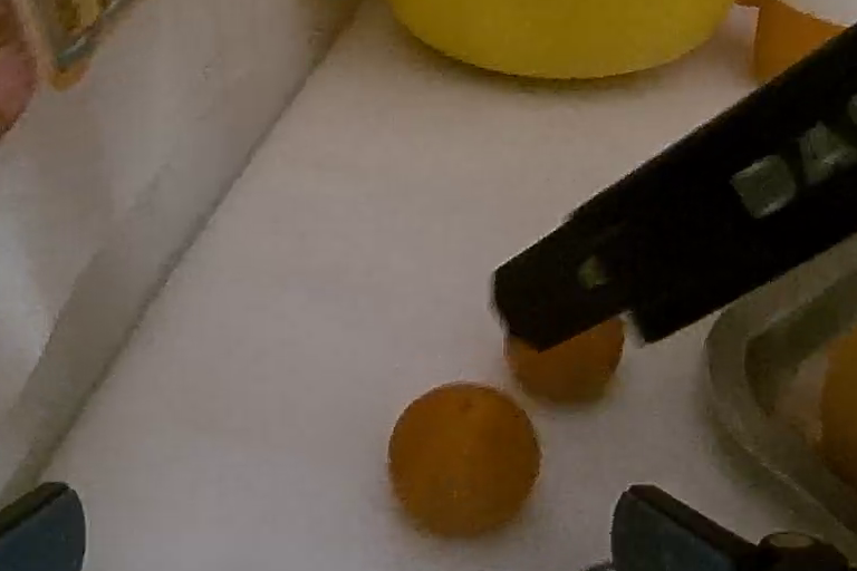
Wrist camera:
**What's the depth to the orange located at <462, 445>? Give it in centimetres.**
16.1 centimetres

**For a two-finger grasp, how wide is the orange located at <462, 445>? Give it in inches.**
1.3 inches

